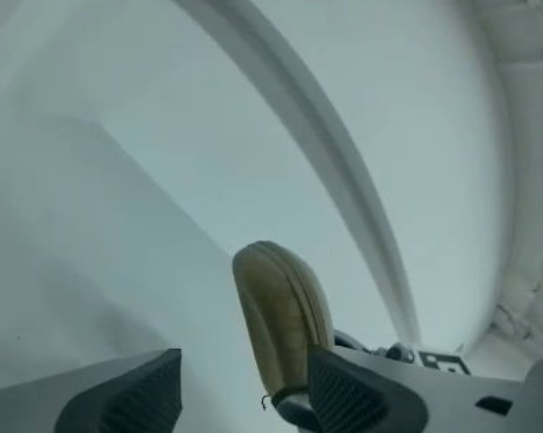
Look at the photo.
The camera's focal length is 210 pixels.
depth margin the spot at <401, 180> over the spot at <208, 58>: 260 mm
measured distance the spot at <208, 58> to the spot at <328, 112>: 550 mm
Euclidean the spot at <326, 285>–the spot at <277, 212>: 607 mm
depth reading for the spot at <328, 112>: 864 mm
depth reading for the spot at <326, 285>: 1276 mm
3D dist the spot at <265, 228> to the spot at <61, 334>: 921 mm
